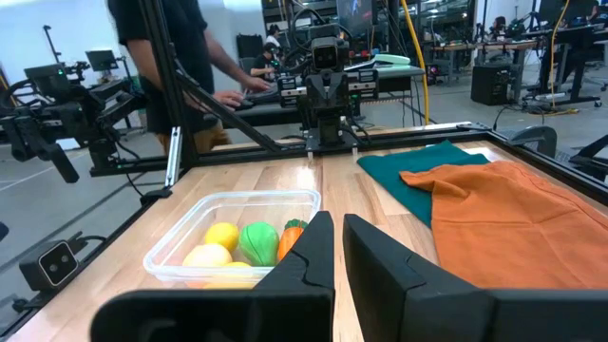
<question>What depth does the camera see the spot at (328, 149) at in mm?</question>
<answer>739 mm</answer>
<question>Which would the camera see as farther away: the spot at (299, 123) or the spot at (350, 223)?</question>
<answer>The spot at (299, 123)</answer>
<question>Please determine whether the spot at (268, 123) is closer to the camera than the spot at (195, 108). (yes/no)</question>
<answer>No</answer>
